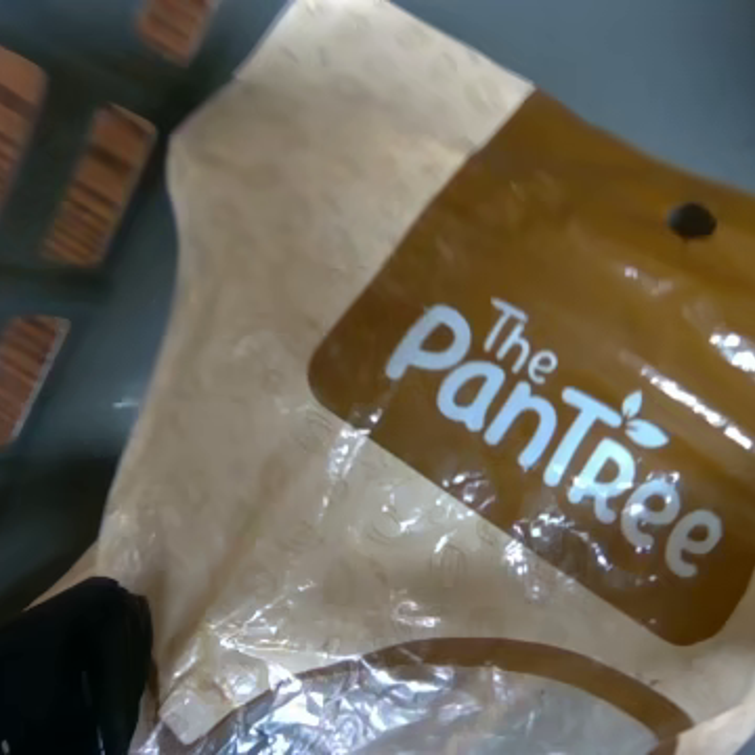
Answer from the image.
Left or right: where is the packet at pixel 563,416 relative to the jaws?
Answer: right
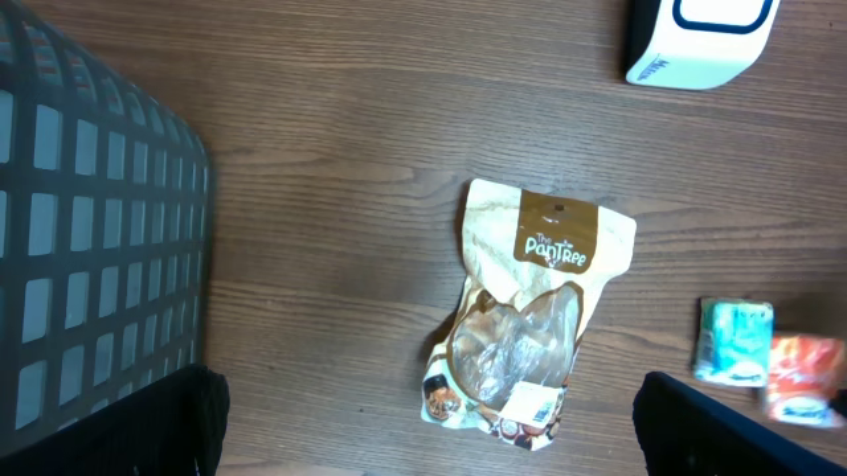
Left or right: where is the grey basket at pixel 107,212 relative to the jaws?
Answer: left
